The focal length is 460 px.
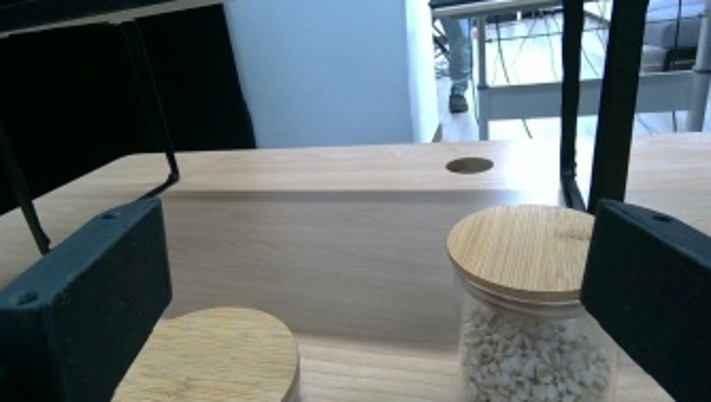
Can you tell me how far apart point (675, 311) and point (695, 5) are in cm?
334.2

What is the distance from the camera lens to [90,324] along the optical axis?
0.211 ft

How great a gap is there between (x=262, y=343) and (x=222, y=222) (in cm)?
34.3

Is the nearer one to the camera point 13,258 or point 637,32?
point 637,32

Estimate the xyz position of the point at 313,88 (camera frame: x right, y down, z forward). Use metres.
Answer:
(-0.183, -0.496, 2.023)

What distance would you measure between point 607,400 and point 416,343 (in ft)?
0.357

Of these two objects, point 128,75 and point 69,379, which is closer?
point 69,379

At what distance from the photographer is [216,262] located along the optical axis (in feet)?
1.307

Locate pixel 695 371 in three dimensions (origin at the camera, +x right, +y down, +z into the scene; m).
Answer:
(0.052, 0.026, 0.074)

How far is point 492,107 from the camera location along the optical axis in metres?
1.955

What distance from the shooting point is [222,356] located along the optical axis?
5.76 inches

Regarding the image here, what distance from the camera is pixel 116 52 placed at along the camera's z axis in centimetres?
143.9

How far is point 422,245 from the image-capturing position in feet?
1.272

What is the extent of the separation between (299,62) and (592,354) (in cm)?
196.4

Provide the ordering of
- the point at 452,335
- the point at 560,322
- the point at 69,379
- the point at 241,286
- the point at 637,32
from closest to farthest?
1. the point at 69,379
2. the point at 560,322
3. the point at 637,32
4. the point at 452,335
5. the point at 241,286

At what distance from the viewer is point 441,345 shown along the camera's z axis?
0.273 m

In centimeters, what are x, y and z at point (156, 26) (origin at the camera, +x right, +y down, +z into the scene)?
(-68.1, -59.8, 153.9)

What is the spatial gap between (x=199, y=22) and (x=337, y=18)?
1.895 ft

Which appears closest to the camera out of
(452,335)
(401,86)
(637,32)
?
(637,32)

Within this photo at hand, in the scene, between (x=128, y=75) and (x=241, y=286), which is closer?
(x=241, y=286)

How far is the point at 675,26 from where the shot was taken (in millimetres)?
2701

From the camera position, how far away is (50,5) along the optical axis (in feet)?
1.038

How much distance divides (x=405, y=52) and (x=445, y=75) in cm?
182.4
